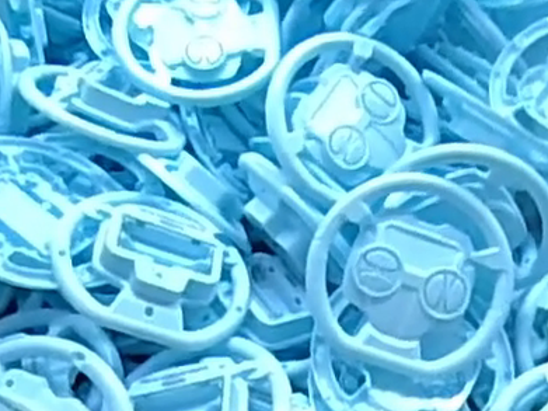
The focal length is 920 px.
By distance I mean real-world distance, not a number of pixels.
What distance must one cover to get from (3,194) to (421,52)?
0.902 ft

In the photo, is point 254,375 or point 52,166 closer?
point 254,375

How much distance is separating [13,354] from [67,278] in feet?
0.152

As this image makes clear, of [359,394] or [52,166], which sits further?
[52,166]

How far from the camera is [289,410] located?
1.453ft

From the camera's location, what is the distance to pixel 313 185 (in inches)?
19.32

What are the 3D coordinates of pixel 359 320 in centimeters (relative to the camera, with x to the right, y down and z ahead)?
(4.4, 6.0, 47.5)

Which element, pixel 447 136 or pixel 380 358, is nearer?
pixel 380 358

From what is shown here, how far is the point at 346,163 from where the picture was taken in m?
0.502

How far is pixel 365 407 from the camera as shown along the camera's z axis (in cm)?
46.2

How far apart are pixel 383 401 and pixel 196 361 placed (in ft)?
0.315

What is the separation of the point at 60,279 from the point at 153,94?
13.8cm

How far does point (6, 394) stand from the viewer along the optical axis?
0.437 meters

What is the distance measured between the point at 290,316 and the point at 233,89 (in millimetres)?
145

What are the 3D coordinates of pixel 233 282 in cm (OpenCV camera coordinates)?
(-2.2, 4.2, 51.1)

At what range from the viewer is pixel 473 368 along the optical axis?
47.5 cm

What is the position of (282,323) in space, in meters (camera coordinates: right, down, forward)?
(0.005, 0.064, 0.501)

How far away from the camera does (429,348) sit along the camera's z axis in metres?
0.475

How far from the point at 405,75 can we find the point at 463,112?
1.64 inches

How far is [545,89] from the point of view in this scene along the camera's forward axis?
0.558 m

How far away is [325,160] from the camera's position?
0.498 meters
